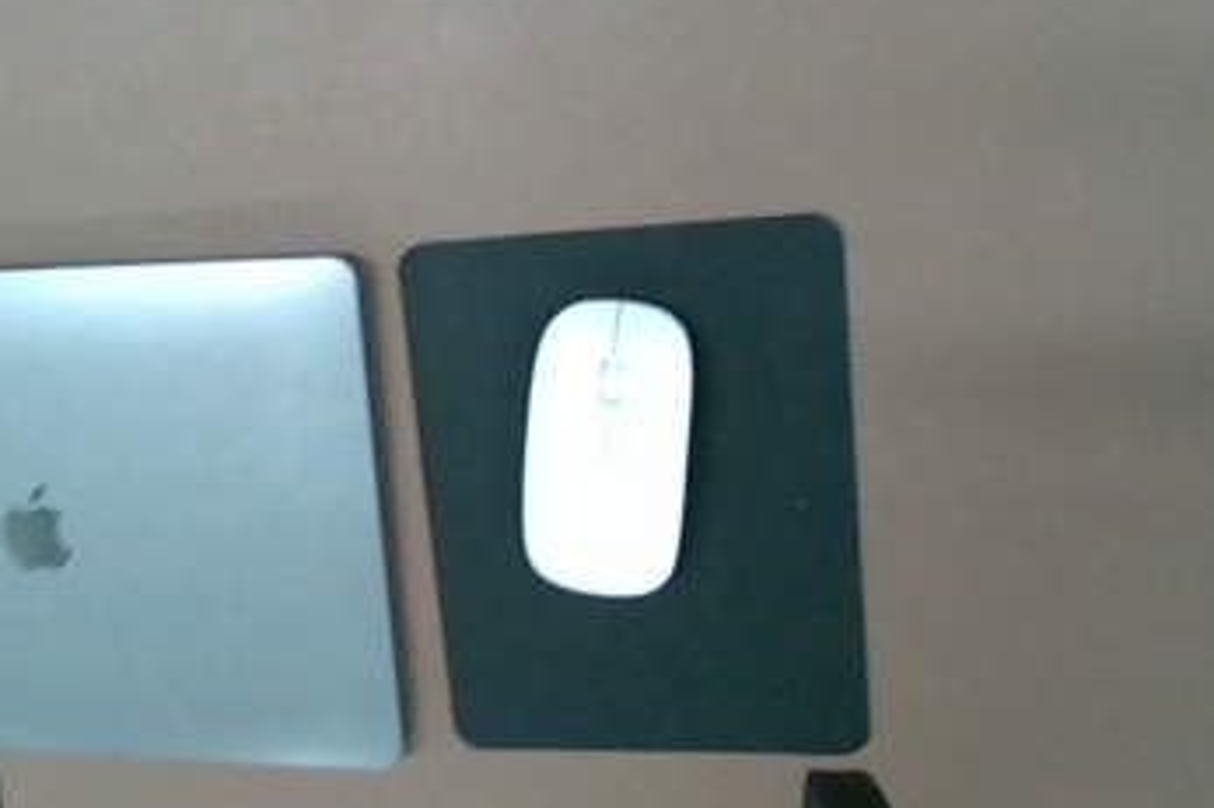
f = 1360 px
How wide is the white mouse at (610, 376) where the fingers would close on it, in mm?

59 mm

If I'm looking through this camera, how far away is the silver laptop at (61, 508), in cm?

55.9 cm

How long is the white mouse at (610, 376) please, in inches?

4.3 in

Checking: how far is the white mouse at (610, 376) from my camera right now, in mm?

494 mm

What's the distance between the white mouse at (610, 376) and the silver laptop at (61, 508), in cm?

23.7 cm

